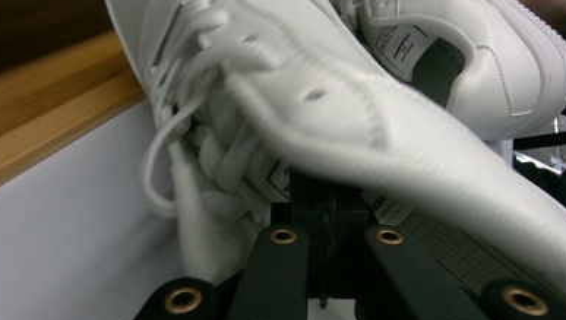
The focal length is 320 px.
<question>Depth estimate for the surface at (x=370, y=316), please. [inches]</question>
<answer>2.7 inches</answer>
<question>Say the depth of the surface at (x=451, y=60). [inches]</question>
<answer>8.9 inches</answer>
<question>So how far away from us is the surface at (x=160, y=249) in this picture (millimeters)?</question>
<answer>159 millimeters</answer>
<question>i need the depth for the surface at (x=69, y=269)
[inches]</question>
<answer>5.7 inches</answer>
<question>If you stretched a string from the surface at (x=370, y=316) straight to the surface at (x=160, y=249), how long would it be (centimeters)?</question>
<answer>12.1 centimeters</answer>
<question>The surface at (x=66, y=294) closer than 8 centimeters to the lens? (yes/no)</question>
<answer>No</answer>
